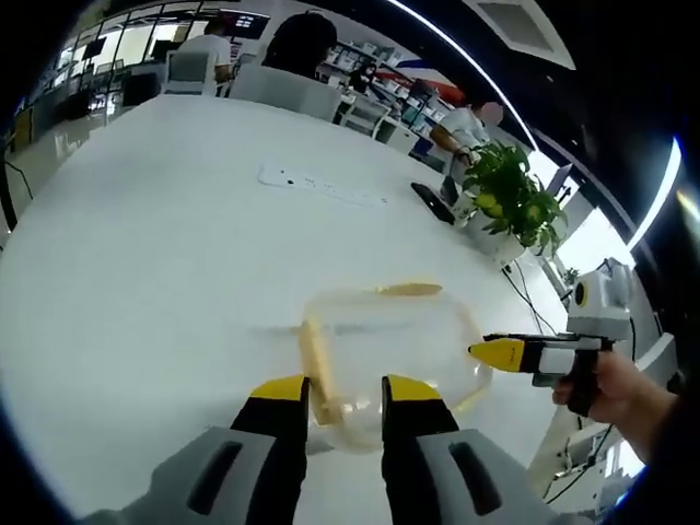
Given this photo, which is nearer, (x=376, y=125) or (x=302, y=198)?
(x=302, y=198)

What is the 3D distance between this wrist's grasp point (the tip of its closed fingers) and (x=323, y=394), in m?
0.023

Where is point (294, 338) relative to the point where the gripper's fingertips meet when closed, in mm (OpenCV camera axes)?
(-43, 9, 73)

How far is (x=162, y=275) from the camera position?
0.167m

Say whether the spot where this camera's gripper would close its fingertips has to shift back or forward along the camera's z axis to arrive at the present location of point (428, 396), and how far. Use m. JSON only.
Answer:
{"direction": "back", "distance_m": 0.044}

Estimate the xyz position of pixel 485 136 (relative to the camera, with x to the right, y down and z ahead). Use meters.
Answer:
(0.924, -0.899, 1.136)

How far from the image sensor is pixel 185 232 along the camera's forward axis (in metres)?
0.206

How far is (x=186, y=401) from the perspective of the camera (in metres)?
0.118

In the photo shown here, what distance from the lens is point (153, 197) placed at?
209mm

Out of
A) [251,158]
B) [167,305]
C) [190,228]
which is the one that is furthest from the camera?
[251,158]

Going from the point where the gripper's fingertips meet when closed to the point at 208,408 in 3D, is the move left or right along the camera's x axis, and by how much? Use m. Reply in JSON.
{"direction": "left", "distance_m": 0.097}

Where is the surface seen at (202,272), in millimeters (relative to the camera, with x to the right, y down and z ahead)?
(-136, 1, 191)

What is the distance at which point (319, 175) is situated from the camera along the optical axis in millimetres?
420

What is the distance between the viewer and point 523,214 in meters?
0.470

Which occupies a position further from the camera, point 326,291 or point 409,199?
point 409,199

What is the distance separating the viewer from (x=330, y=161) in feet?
1.634

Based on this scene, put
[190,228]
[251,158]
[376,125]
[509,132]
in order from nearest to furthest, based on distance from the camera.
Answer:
[190,228] < [251,158] < [376,125] < [509,132]

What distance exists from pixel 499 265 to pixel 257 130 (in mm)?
751

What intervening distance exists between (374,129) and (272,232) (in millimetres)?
2998

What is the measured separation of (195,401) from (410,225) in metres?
0.456

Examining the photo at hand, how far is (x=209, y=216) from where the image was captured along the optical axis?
9.30 inches

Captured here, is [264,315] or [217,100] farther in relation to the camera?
[217,100]

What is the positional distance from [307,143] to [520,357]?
597mm

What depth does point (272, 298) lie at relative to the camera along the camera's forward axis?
0.213m

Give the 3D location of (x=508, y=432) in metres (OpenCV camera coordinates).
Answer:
(0.245, 0.243, 0.219)

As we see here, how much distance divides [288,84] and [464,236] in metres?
0.835

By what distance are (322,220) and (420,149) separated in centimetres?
495.5
